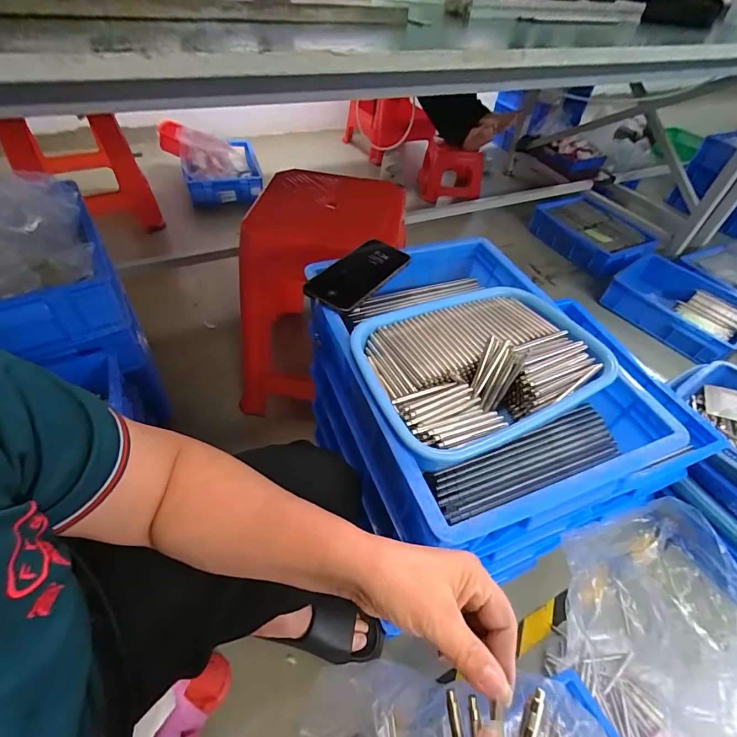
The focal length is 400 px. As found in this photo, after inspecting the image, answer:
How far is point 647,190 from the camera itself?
2.02m

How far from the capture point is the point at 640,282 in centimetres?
151.6

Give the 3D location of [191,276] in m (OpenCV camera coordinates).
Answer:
(-0.530, -0.274, 1.190)

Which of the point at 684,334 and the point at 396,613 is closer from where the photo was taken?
the point at 396,613

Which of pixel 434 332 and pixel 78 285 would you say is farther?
pixel 78 285

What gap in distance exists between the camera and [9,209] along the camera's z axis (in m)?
0.68

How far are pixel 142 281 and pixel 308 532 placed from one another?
114.6cm

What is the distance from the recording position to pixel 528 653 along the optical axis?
714 millimetres

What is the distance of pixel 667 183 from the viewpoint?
1981 millimetres

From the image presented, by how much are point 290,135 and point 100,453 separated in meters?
2.02

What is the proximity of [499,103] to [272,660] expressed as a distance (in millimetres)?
2597

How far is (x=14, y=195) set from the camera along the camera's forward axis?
2.276ft

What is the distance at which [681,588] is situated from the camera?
2.524 ft

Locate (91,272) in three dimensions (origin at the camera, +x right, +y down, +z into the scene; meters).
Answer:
(-0.465, -0.161, 0.670)

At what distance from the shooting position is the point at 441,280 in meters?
0.65

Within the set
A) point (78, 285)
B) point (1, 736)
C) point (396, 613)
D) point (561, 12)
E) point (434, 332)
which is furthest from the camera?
point (561, 12)

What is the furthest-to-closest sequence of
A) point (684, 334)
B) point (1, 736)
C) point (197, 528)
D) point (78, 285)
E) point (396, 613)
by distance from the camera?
point (684, 334) → point (78, 285) → point (197, 528) → point (396, 613) → point (1, 736)

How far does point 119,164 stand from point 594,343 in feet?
4.56

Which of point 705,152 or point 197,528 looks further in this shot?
point 705,152

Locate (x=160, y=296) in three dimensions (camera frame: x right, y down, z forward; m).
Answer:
(-0.611, -0.212, 1.172)

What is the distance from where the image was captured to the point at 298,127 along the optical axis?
1.89 meters

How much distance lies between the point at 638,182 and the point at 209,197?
6.713 ft

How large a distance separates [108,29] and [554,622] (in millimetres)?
1086
